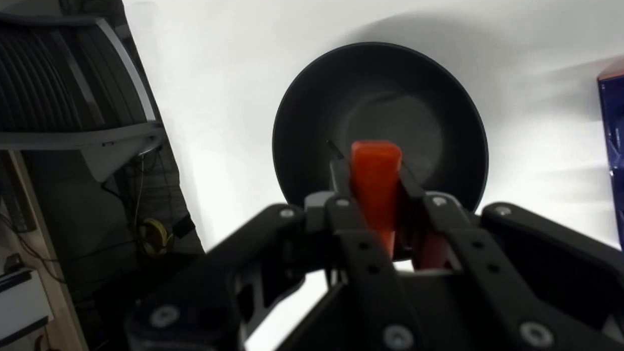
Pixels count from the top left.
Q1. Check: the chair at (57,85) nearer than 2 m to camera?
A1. Yes.

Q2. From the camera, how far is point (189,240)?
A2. 2.343 m.

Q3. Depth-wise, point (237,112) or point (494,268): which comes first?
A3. Point (494,268).

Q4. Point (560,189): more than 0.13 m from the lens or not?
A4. Yes.

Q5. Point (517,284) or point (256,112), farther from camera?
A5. Point (256,112).

